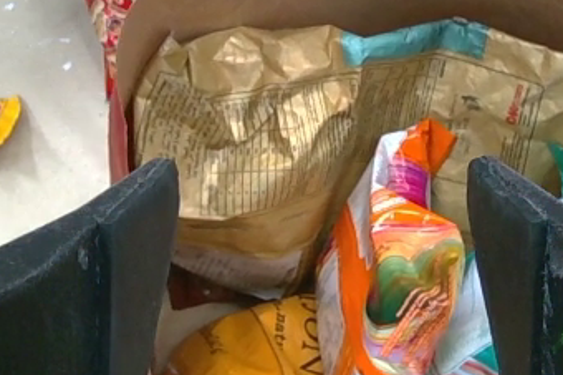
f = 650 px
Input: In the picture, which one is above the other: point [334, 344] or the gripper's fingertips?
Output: The gripper's fingertips.
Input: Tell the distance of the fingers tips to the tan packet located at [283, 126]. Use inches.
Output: Roughly 7.3 inches.
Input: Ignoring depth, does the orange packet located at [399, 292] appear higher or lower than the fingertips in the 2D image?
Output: Lower.
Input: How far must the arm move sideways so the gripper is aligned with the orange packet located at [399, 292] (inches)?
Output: 1.3 inches right.
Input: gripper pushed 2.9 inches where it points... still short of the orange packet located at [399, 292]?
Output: No.
